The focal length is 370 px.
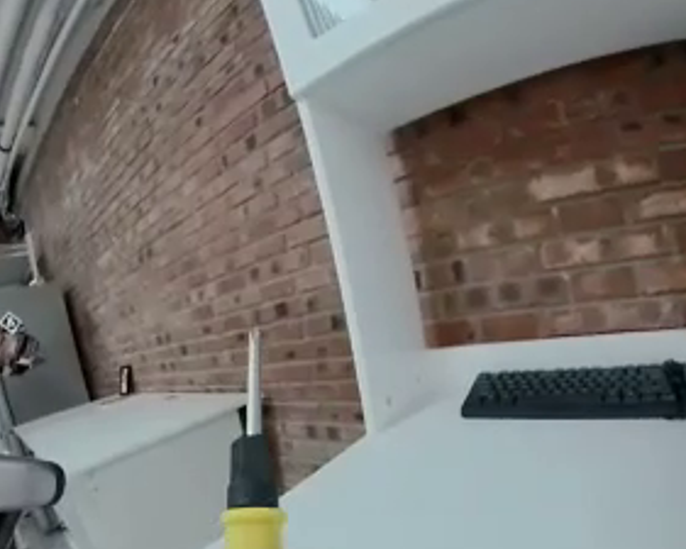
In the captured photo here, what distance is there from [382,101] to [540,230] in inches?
13.64

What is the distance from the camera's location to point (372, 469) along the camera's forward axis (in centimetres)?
40.7

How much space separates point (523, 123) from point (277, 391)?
2.904 feet

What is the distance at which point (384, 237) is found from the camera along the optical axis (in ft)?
2.16

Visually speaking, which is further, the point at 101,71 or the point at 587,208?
the point at 101,71

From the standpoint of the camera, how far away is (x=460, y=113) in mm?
733

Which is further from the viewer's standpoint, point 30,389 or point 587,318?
point 30,389

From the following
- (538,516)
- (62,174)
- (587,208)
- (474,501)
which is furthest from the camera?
(62,174)

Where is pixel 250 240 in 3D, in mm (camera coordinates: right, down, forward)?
(-259, -104, 1055)

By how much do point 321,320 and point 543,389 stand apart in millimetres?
558

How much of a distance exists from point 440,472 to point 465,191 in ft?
1.76

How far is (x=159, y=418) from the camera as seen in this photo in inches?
36.70

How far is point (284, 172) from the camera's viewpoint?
97.4 centimetres

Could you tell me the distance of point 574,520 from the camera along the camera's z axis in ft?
0.81

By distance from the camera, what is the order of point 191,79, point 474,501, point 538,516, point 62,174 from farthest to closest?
point 62,174 > point 191,79 > point 474,501 > point 538,516

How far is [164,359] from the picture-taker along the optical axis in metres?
1.38

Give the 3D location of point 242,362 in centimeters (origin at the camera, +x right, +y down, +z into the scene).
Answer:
(-31.3, 27.0, 111.2)

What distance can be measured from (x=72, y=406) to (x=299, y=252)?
1878mm

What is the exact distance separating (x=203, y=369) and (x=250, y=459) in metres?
1.25

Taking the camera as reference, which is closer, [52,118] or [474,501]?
[474,501]

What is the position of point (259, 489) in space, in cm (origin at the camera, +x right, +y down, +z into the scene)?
(-2.3, 6.4, 9.5)

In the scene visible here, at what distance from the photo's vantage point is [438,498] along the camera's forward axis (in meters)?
0.32

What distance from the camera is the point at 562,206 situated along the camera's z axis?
64.8cm
